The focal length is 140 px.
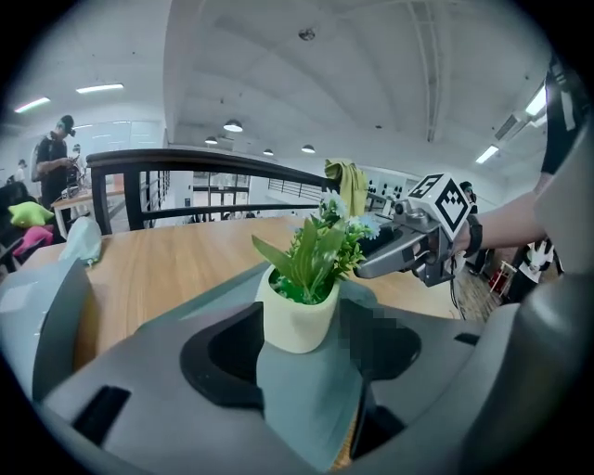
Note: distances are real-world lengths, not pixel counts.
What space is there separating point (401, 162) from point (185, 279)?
6.132 m

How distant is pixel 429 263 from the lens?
15.0 centimetres

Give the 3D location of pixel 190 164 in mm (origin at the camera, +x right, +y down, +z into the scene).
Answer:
(-413, -266, 422)

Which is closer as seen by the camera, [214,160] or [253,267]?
[253,267]

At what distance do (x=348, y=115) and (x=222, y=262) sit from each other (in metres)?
5.573

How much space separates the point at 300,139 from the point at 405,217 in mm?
7224

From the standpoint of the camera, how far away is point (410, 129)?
10.526 ft

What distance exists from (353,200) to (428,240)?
3.125 feet

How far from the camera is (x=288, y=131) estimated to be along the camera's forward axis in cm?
528.9

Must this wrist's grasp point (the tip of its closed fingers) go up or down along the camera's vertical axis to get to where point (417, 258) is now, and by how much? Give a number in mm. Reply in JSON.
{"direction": "up", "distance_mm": 24}

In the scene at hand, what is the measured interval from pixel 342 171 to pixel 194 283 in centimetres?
101.2

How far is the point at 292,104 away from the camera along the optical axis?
137.53 inches

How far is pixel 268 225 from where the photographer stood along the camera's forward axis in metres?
0.571

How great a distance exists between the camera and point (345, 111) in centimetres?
351.4

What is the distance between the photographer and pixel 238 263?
301mm

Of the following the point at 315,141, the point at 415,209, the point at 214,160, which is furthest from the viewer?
the point at 315,141

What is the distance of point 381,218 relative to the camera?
1.556 metres

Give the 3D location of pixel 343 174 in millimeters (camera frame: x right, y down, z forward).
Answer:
(315, -422, 923)

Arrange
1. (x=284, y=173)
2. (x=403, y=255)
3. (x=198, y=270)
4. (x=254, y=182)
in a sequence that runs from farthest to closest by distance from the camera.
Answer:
(x=254, y=182)
(x=284, y=173)
(x=198, y=270)
(x=403, y=255)

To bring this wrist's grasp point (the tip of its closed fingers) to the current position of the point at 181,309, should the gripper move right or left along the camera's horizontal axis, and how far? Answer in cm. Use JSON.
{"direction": "left", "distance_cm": 18.4}

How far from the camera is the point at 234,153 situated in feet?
19.154

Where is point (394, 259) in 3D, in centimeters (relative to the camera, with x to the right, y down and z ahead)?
(10.9, 2.9, 14.1)

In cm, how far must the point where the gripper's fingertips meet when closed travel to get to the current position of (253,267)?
21.9

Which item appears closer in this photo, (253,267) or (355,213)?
(253,267)

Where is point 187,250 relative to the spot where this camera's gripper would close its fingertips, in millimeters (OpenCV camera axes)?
(-285, -12, 184)

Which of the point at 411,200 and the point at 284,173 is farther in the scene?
the point at 284,173

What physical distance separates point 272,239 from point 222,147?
23.699 feet
